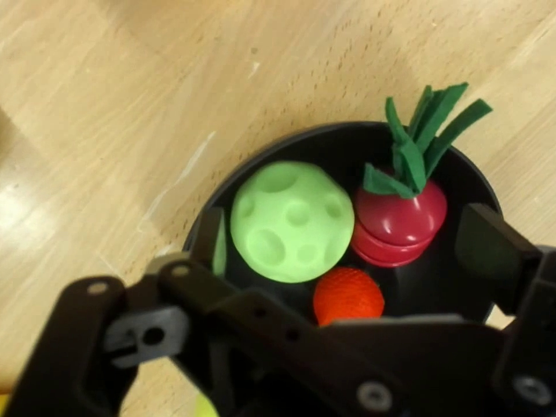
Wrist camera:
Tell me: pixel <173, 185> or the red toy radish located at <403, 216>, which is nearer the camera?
the red toy radish located at <403, 216>
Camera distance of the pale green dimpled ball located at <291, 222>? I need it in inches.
7.8 inches
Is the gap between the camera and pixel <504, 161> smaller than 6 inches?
no
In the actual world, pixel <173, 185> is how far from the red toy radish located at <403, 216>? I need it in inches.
5.1 inches
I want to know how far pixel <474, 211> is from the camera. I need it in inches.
5.8 inches
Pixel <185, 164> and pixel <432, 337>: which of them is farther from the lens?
pixel <185, 164>
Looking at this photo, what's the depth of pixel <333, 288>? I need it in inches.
10.0 inches
